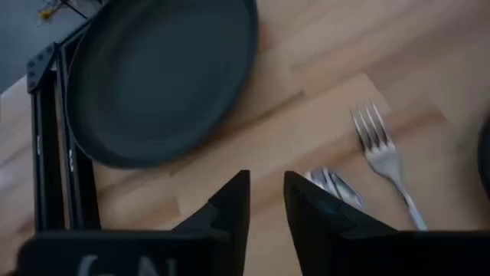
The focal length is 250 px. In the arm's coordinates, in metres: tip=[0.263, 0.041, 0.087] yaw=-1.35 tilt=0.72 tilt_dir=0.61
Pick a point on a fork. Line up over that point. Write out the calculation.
Fork: pixel (381, 154)
Going straight down, the gripper lands at: (299, 199)
Gap right in the picture ≈ 0.064 m
Gap up in the picture ≈ 0.031 m
Picture right, in the arm's axes = (cos(yaw), sin(yaw)) = (cos(-1.35), sin(-1.35)) = (0.219, -0.976)
Picture up, in the arm's axes = (-sin(yaw), cos(yaw)) = (0.976, 0.219)
Move = gap right · picture right + gap up · picture up = 0.064 · (0.219, -0.976) + 0.031 · (0.976, 0.219) = (0.044, -0.056) m
New position = tip + move = (0.263, 0.041) + (0.044, -0.056) = (0.307, -0.015) m
Length of the move = √(0.044² + (-0.056)²) = 0.071 m
Lined up already (within 0.02 m)? 0.071 ≥ 0.02, so no
